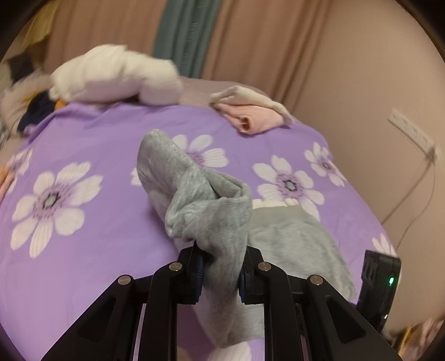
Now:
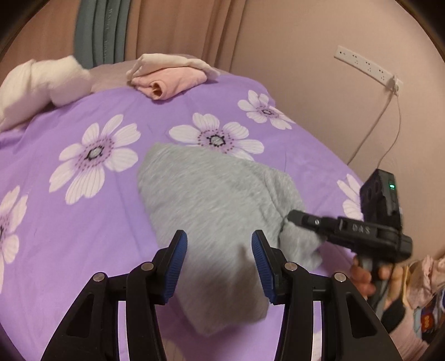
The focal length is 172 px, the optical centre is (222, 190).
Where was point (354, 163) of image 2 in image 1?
[387, 224]
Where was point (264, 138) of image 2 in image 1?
[324, 192]
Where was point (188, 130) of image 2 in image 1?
[268, 170]
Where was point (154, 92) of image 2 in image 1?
[242, 125]
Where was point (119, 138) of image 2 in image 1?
[208, 158]
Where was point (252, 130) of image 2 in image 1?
[316, 182]
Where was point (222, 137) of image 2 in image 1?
[294, 183]
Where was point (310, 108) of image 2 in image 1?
[359, 167]
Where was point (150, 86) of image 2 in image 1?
[238, 118]
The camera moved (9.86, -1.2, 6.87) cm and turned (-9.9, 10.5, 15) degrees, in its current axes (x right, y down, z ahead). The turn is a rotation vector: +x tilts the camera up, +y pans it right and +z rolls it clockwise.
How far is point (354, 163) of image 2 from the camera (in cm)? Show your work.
Match in image 1: (387, 224)
Lens distortion: too large to triangulate
Estimated depth: about 72.5 cm
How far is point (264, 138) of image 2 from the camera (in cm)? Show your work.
Match in image 1: (324, 192)
Lens distortion: too large to triangulate
Estimated depth: about 44.5 cm
